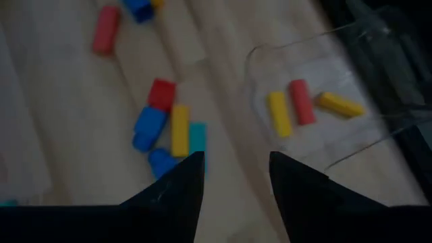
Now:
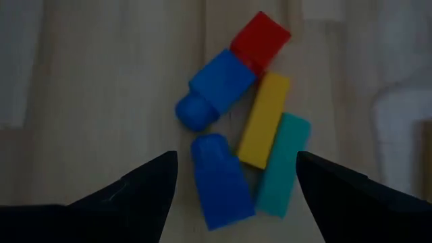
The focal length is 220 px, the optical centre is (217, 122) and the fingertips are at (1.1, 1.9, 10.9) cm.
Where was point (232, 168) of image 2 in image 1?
[170, 161]
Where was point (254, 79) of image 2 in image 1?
[166, 116]
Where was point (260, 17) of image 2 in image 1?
[156, 82]
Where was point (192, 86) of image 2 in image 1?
[136, 131]
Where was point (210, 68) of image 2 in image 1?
[142, 118]
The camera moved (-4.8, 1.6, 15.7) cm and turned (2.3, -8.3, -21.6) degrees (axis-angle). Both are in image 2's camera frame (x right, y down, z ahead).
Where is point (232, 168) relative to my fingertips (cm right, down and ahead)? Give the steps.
In image 1: (170, 161)
Lens distortion: small
With the camera's turn undone = (170, 161) rotated by (-2.3, 8.3, 21.6) degrees = (189, 155)
Disparity in x = 189 - 232 = -43 px
Pixels from centre = 189 - 217 = -28 px
Depth = (focal length * move right - pixels from centre * move ahead) / disparity = (220 * (-4.8) - (-28) * 15.7) / (-43) = (-1056 - (-439.6)) / (-43) = -616.4 / (-43) = 14.3 cm
Right of the camera = (x - centre x) * depth / focal length = (232 - 217) * 14.3 / 220 = 1.0 cm
Down from the camera = (y - centre y) * depth / focal length = (168 - 122) * 14.3 / 220 = 3.0 cm
From the fingertips = (right, down, depth) - fingertips = (1.0, 3.0, 14.3) - (1.1, 1.9, 10.9) = (-0.1, 1.1, 3.4) cm
Between the fingers? no
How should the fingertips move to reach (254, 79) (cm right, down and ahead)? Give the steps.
In image 1: (166, 116)
Lens distortion: small
With the camera's turn undone = (166, 116) rotated by (-2.3, 8.3, 21.6) degrees = (202, 113)
Disparity in x = 202 - 254 = -52 px
Pixels from centre = 202 - 217 = -15 px
Depth = (focal length * move right - pixels from centre * move ahead) / disparity = (220 * (-4.8) - (-15) * 15.7) / (-52) = (-1056 - (-235.5)) / (-52) = -820.5 / (-52) = 15.8 cm
Right of the camera = (x - centre x) * depth / focal length = (254 - 217) * 15.8 / 220 = 2.7 cm
Down from the camera = (y - centre y) * depth / focal length = (79 - 122) * 15.8 / 220 = -3.1 cm
From the fingertips = (right, down, depth) - fingertips = (2.7, -3.1, 15.8) - (1.1, 1.9, 10.9) = (1.6, -5.0, 4.9) cm
Between the fingers? no
